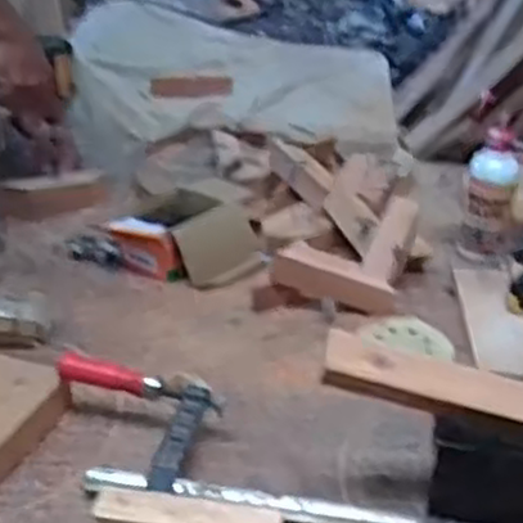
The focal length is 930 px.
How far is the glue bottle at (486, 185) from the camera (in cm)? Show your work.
Edge pixels: (501, 127), (477, 258)
Physical size ≈ 18.8 cm
Apparent size = √((501 − 477)² + (258 − 127)²) = 133 px
Distance = focal length × physical size ÷ apparent size = 930 × 18.8 ÷ 133 = 131.5 cm
